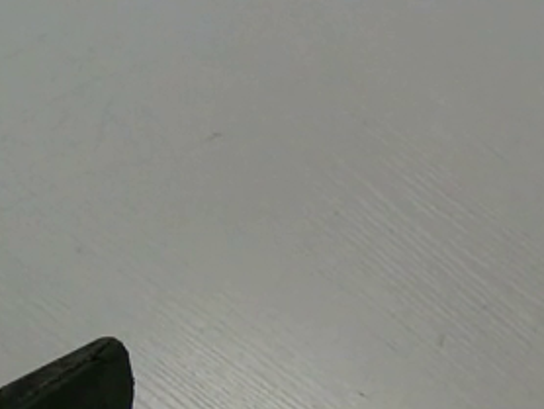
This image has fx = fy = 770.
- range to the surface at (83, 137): 385 mm
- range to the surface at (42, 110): 387 mm
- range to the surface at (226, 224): 381 mm
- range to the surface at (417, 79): 444 mm
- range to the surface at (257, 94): 416 mm
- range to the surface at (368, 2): 460 mm
